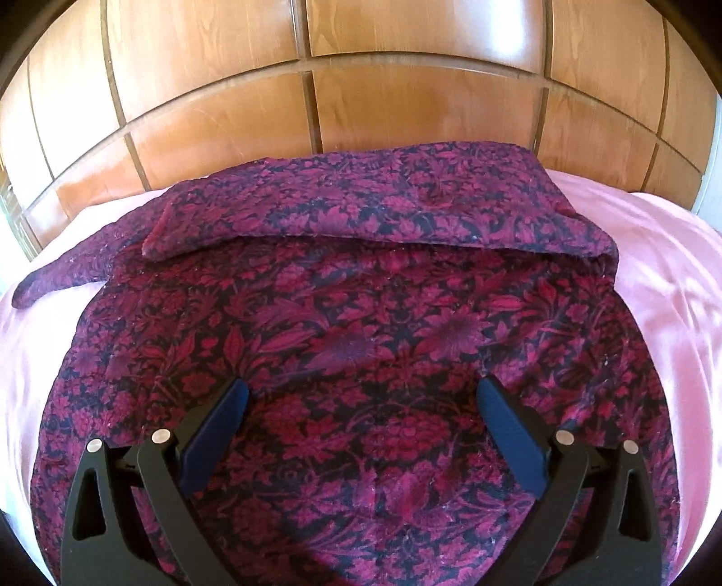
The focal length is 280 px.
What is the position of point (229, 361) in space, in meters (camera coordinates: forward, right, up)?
(0.118, -0.061, -0.027)

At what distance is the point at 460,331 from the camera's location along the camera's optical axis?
0.121 metres

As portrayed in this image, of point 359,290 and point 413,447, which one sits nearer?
point 413,447

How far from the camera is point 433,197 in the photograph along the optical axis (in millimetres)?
169

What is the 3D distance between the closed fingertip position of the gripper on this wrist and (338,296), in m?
0.042

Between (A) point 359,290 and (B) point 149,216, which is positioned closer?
(A) point 359,290

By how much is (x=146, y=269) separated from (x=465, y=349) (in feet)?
0.732

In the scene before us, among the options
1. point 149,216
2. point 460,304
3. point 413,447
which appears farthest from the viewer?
point 149,216

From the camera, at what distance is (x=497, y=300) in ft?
0.416

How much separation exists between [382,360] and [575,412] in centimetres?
9.6

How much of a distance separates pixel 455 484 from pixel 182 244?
0.216m

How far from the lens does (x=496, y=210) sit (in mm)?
142

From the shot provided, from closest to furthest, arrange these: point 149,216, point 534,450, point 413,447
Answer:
point 534,450, point 413,447, point 149,216

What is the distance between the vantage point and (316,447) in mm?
95

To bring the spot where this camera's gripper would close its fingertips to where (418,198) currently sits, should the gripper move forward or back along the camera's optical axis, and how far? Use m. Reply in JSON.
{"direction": "forward", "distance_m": 0.038}

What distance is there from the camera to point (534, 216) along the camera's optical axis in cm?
13.2

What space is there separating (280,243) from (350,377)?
96 mm

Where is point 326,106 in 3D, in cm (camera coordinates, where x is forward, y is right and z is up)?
(35.4, -5.5, 31.1)

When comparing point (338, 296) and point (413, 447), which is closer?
point (413, 447)

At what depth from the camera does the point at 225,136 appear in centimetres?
37.9

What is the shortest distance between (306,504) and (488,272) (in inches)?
5.50

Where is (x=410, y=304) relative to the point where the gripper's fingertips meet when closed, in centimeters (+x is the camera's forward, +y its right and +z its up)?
(0.2, 2.3, 3.6)

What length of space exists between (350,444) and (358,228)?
0.355 ft

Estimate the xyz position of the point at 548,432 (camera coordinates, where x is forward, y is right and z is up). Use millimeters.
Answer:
(66, 59, -40)

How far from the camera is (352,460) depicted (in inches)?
3.59

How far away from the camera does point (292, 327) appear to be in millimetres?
127

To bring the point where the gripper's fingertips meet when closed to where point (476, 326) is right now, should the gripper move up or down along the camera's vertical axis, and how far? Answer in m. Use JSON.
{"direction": "up", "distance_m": 0.026}
